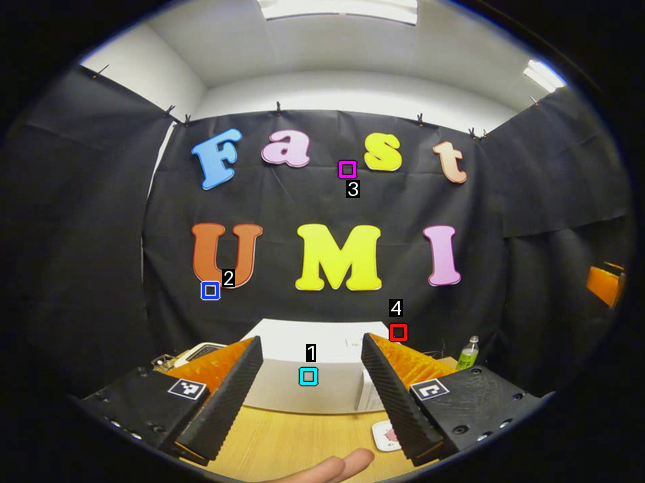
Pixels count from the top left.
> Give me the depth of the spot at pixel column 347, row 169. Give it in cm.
~89.7 cm.
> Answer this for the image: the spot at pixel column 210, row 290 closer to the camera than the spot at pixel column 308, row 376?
No.
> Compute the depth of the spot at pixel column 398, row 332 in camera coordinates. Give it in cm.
~78.0 cm.
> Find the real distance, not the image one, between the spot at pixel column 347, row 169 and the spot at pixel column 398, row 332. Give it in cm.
~82.4 cm.
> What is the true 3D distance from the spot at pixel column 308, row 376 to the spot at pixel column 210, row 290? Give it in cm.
~57.8 cm.
